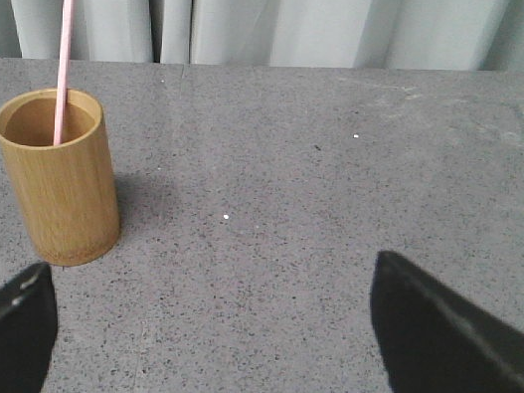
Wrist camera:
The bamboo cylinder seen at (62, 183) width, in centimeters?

It's about 7.4 cm across.

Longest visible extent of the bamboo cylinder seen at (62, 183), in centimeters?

About 14.7 cm.

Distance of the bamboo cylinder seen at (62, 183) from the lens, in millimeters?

Roughly 355 mm from the viewpoint.

